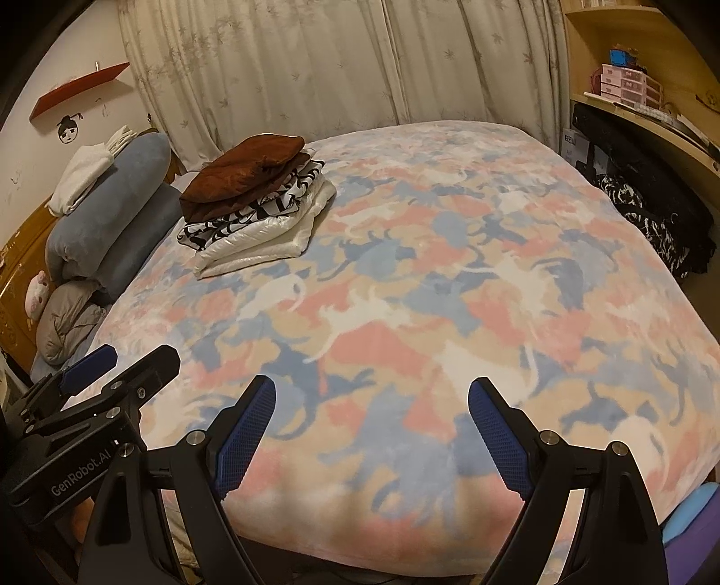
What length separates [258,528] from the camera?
0.422ft

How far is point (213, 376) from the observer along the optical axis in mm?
219

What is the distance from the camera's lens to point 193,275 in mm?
334

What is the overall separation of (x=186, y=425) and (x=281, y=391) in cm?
9.6

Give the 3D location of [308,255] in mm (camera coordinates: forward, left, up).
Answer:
(314, 67, 56)

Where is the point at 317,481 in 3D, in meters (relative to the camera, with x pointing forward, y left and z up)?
(0.153, 0.032, -0.115)

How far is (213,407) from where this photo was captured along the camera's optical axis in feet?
0.648

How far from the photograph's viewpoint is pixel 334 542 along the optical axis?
0.121 m

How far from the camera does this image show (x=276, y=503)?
0.143 m

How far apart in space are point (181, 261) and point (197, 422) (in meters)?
0.286

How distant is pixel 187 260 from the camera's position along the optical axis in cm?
36.4

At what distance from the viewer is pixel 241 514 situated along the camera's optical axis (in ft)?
0.445

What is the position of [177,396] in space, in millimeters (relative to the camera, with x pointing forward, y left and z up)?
(206, 176, -86)

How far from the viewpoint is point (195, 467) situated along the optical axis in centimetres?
5.5
